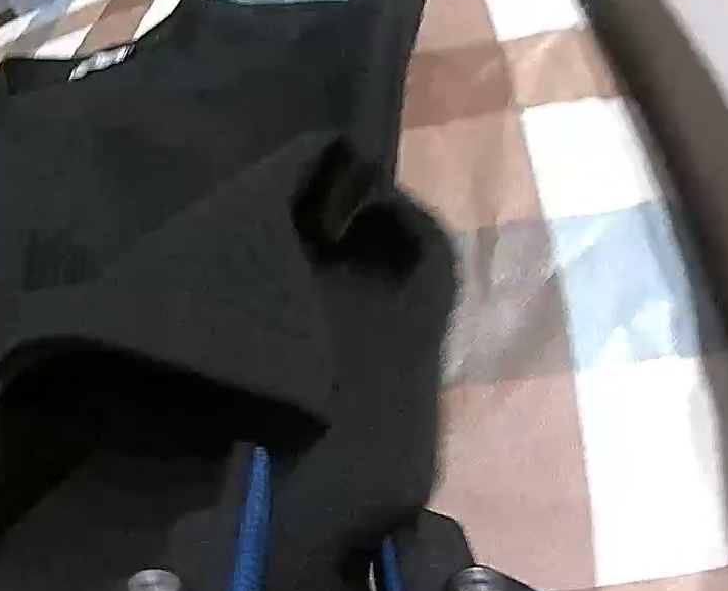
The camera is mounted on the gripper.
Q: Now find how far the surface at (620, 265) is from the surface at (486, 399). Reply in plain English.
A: Just about 6.7 cm.
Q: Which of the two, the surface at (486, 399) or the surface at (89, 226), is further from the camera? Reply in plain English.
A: The surface at (89, 226) is the farther one.
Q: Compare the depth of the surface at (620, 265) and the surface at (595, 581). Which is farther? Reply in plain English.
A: Looks like the surface at (620, 265).
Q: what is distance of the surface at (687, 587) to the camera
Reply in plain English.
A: It's roughly 13.7 cm from the lens.
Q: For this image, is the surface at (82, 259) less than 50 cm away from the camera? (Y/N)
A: Y
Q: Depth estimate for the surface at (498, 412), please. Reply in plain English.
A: 18.4 cm from the camera.
